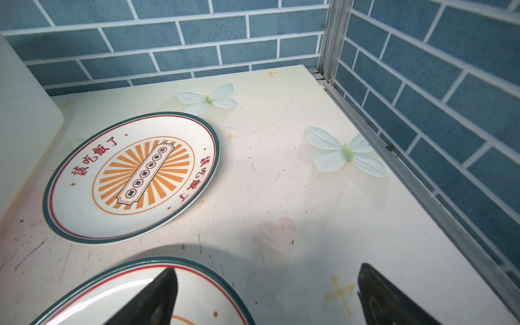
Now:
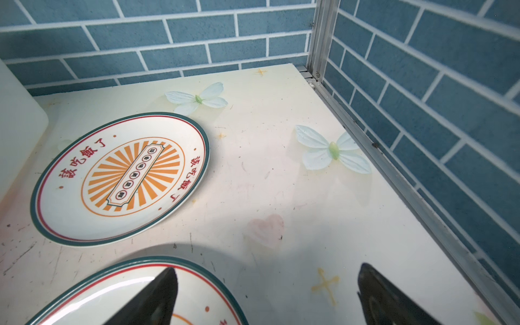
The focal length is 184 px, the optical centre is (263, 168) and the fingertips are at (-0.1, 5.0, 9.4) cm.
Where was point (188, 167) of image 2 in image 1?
[198, 167]
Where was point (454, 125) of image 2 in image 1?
[479, 127]
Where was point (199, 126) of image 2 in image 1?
[209, 126]
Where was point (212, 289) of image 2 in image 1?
[220, 293]
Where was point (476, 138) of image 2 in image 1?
[504, 141]
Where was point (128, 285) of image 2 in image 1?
[136, 286]
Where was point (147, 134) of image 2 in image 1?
[158, 133]
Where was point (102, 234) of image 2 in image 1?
[111, 233]
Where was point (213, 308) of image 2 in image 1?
[222, 314]
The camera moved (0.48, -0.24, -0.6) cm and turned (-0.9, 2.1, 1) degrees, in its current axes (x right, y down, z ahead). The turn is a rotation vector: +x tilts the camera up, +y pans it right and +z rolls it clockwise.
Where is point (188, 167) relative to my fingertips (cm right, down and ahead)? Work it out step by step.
Match in image 1: (198, 167)
Lens distortion: small
With the camera's turn undone = (198, 167) rotated by (0.9, -2.1, -1) degrees = (190, 165)
Parallax in x = 190 − 188 = 2 px, too small to triangulate
Estimated depth ≈ 22.3 cm
Right of the camera = (x − centre x) × depth / focal length = (188 − 263) × 22.3 / 184 = -9.1 cm
Down from the camera = (y − centre y) × depth / focal length = (167 − 168) × 22.3 / 184 = -0.1 cm
Offset = (right, down, depth) − fingertips = (-9.1, -0.1, 22.3) − (-0.1, 5.0, 9.4) = (-9.0, -5.1, 12.9) cm
Is that point where the fingertips would close? no
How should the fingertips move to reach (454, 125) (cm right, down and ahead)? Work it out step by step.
Match in image 1: (479, 127)
Lens distortion: small
With the camera's turn undone = (479, 127) rotated by (0.9, -2.1, -1) degrees = (464, 122)
Parallax in x = 464 − 454 = 10 px
Pixels from centre = 464 − 263 = 201 px
Depth = (focal length × move right − pixels from centre × move ahead) / parallax = (184 × 0.48 − 201 × (-0.6)) / 10 = (88.32 − (-120.6)) / 10 = 208.92 / 10 = 20.9 cm
Right of the camera ≈ 21.7 cm
Down from the camera ≈ -4.7 cm
Offset = (right, down, depth) − fingertips = (21.7, -4.7, 20.9) − (-0.1, 5.0, 9.4) = (21.8, -9.7, 11.5) cm
Is that point where the fingertips would close? no
